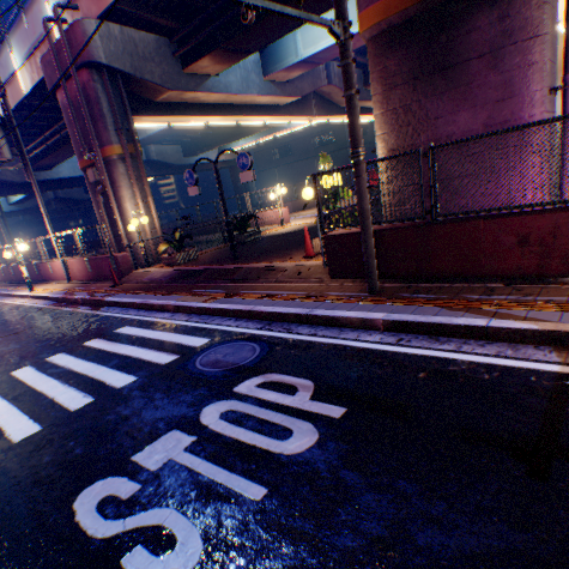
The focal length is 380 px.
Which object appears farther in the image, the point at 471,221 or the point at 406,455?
the point at 471,221

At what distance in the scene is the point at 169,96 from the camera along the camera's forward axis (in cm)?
1744

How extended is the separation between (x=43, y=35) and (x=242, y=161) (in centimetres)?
1296

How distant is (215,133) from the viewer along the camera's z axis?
39.7m

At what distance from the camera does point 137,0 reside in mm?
14635

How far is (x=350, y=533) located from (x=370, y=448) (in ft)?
2.98

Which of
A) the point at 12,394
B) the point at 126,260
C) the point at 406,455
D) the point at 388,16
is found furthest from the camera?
the point at 126,260

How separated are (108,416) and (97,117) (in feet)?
46.7

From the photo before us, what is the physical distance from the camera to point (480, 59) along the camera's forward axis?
7.38 meters

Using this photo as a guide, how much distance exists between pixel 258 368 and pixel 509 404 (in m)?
2.99

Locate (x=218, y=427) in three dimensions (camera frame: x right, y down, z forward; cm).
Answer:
(-73, 158, 404)

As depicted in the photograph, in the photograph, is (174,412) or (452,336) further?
(452,336)

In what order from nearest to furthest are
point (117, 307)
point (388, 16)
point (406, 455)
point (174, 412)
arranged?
point (406, 455) → point (174, 412) → point (388, 16) → point (117, 307)

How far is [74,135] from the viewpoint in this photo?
16.6 metres

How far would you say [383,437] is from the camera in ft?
11.3

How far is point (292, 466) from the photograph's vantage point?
3254 mm

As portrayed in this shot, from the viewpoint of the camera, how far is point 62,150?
26784 millimetres

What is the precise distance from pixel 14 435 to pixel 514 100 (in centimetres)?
940

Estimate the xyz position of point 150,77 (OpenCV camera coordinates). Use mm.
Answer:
(-5547, -8382, 16107)

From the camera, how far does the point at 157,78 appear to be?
16.4 m

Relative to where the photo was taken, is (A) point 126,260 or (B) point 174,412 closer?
(B) point 174,412

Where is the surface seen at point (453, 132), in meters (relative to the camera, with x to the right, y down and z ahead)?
(3.21, -2.87, 7.93)

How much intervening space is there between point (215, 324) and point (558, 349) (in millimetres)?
5573
